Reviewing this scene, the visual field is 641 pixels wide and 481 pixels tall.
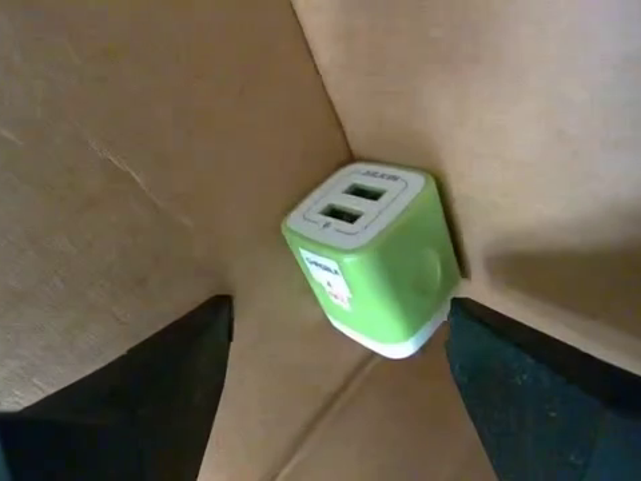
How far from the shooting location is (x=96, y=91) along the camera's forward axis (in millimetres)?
81

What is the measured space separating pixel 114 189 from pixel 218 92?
0.102 feet

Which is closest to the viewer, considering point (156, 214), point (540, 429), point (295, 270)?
point (540, 429)

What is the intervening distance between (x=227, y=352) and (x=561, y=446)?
0.067 m

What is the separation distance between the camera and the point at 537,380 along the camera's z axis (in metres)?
0.073

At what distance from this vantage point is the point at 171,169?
0.304 feet

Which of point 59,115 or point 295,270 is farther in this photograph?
point 295,270

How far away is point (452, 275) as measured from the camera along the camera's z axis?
0.369 feet

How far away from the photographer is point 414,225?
10.0 centimetres

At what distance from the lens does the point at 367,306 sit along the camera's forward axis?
4.07 inches

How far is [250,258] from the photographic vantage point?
10.9 cm

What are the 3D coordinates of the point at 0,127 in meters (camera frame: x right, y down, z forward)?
(-0.057, -0.020, 0.073)

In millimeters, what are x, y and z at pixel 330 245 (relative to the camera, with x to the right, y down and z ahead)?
(2, 1, 98)

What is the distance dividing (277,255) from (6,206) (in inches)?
2.38

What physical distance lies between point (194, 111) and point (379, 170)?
47mm

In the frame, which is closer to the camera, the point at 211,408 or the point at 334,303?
the point at 211,408

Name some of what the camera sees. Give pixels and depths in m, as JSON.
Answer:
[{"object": "green USB charger", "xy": [374, 258], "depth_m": 0.095}, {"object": "brown corrugated cardboard box", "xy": [75, 161], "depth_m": 0.081}]

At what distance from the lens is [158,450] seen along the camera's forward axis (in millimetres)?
64
